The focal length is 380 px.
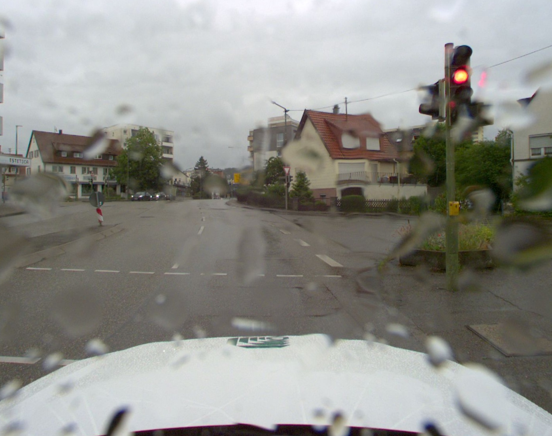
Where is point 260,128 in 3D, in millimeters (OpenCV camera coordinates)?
(-2777, -15002, 63744)

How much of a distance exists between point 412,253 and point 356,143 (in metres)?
28.6

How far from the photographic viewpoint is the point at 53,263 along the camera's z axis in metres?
7.85

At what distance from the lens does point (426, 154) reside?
39861 millimetres

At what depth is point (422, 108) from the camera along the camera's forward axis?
230 inches

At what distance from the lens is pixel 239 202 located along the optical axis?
44718 mm

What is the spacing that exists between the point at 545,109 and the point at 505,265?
69.1 ft

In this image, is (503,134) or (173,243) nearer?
(173,243)

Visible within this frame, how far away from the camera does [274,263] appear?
8.28m

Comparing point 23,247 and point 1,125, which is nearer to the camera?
point 23,247

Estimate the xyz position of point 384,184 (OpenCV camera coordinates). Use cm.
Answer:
(863, -274, 3132)

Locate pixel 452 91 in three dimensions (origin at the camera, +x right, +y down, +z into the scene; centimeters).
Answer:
(241, -174, 533)

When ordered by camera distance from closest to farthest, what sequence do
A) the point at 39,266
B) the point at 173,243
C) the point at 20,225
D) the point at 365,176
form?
the point at 39,266, the point at 173,243, the point at 20,225, the point at 365,176

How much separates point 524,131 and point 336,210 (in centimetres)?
1255

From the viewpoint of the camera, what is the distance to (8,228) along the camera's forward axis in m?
14.7

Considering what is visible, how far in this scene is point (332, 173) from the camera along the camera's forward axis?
3323 cm

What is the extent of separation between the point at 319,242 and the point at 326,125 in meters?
25.1

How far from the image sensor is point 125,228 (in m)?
14.9

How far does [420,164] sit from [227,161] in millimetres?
31183

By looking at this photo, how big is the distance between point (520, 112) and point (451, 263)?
22.9 m

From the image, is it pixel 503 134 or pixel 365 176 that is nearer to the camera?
pixel 503 134

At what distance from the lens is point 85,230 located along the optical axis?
13.1m

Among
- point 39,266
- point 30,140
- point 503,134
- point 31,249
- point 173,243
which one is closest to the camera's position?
point 39,266
